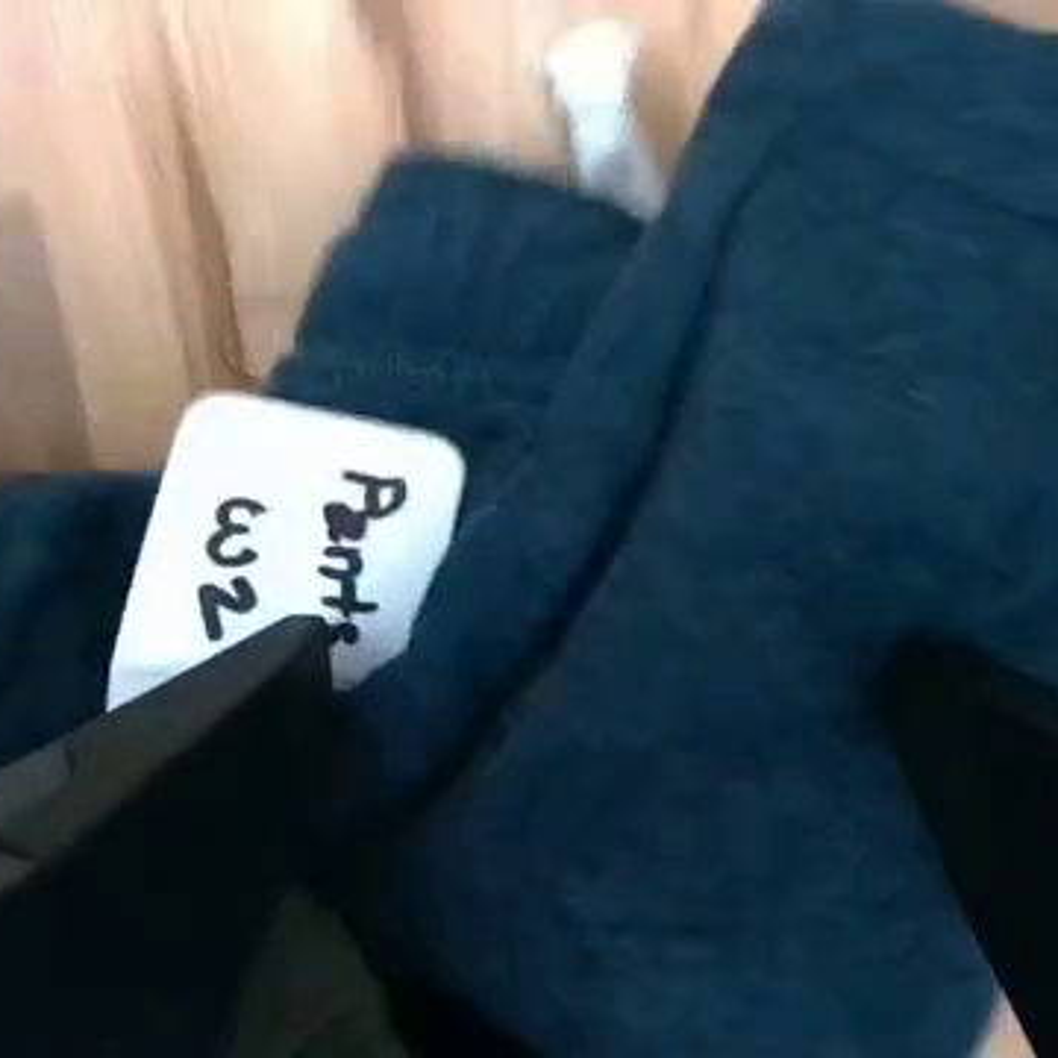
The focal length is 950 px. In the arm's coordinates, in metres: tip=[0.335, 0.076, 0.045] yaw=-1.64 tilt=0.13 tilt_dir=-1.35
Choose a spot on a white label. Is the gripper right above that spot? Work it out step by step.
White label: pixel (286, 545)
Going straight down, the gripper lands at: (613, 694)
Error right in the picture ≈ -0.037 m
Error up in the picture ≈ 0.016 m
Picture right, in the arm's axes = (cos(yaw), sin(yaw)) = (cos(-1.64), sin(-1.64)) = (-0.069, -0.998)
Picture up, in the arm's axes = (-sin(yaw), cos(yaw)) = (0.998, -0.069)
Move = error right · picture right + error up · picture up = -0.037 · (-0.069, -0.998) + 0.016 · (0.998, -0.069) = (0.019, 0.036) m
New position = tip + move = (0.335, 0.076) + (0.019, 0.036) = (0.354, 0.112) m
Length of the move = √(0.019² + 0.036²) = 0.041 m
Lined up (within 0.02 m)? 0.041 ≥ 0.02, so no
